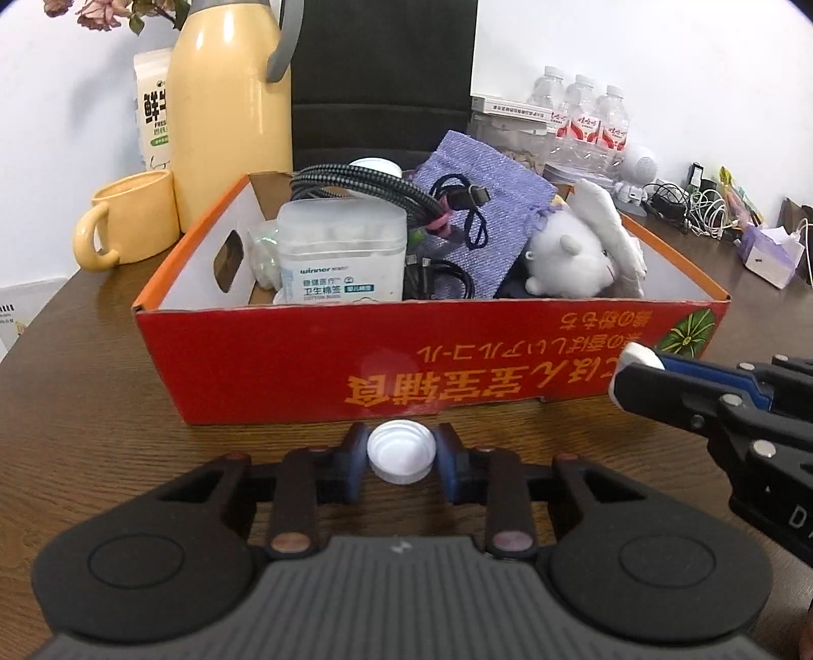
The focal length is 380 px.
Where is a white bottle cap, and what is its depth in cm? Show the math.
Location: (402, 453)
Endpoints: (401, 419), (401, 485)
Size in pixels = 485 − 419 = 66 px
Physical size ≈ 2.8 cm
Depth = focal length × physical size / size in pixels = 380 × 2.8 / 66 = 16.1 cm
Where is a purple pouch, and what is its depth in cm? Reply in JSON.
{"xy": [508, 222], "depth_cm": 23.7}
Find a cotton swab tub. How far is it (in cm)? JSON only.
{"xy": [343, 257], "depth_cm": 18.3}
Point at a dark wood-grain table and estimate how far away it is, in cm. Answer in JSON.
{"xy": [92, 406], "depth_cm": 17.0}
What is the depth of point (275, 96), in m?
0.303
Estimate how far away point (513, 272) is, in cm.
24.7
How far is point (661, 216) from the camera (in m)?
0.588
